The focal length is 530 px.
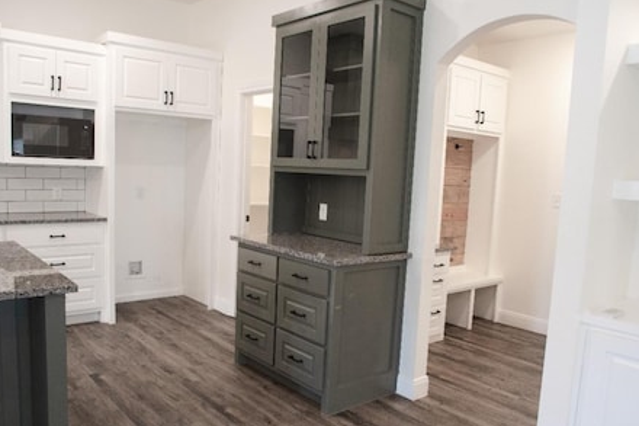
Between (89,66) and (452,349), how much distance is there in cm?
385

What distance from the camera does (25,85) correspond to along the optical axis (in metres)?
4.21

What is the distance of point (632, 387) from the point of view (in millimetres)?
2015

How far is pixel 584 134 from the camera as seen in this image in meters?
2.14

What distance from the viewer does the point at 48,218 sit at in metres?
4.32

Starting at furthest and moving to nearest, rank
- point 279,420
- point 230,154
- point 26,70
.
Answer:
1. point 230,154
2. point 26,70
3. point 279,420

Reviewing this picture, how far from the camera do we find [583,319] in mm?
2136

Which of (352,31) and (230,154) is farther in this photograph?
(230,154)

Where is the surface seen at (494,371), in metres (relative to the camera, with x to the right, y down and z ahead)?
(1.31, 1.19, 3.94)

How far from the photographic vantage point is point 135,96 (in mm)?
4627

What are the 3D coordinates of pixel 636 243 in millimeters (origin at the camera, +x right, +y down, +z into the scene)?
(1400, 136, 2346)

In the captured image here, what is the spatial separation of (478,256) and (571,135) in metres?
3.26

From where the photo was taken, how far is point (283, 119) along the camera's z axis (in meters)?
3.76

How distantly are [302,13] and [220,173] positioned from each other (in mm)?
1998

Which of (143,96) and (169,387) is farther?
(143,96)

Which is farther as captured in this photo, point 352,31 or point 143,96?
point 143,96

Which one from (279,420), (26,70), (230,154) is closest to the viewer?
(279,420)

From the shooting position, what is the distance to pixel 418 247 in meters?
3.35

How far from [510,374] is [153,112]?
12.1 feet

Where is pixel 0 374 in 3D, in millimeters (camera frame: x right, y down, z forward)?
(-1374, 696, 2248)

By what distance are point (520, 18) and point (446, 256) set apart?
215 cm

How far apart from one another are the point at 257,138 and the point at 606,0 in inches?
157

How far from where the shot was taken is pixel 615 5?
209cm
